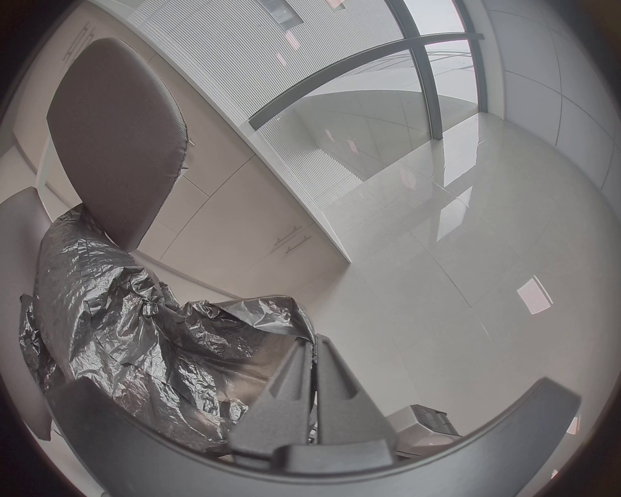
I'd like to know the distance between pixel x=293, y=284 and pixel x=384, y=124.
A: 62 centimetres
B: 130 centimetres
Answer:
B
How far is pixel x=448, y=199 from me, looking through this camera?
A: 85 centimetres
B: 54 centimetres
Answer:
A
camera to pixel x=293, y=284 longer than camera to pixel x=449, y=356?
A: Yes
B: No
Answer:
A
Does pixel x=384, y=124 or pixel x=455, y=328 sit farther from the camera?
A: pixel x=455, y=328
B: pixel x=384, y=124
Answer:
B
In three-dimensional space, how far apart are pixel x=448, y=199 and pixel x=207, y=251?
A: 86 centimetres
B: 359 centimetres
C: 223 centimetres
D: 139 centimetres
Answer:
D
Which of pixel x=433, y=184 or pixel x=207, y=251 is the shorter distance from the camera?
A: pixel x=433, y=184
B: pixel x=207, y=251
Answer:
B
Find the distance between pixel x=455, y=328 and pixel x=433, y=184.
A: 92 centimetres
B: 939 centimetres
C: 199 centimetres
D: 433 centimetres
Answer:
A
